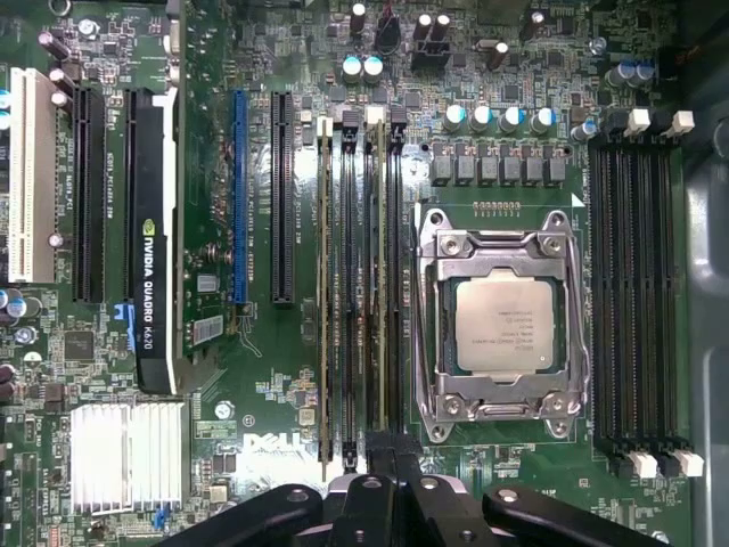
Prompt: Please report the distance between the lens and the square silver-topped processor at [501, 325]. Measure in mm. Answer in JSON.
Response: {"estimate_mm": 195}

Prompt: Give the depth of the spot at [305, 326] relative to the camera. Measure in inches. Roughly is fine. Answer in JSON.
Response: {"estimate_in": 8}

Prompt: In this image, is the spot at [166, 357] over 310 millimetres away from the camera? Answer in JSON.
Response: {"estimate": false}

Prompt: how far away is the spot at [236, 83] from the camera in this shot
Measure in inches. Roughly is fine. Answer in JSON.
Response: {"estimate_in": 8}

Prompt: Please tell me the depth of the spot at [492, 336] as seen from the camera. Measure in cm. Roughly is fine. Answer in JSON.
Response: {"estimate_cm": 19}

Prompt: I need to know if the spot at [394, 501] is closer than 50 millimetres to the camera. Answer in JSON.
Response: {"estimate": false}

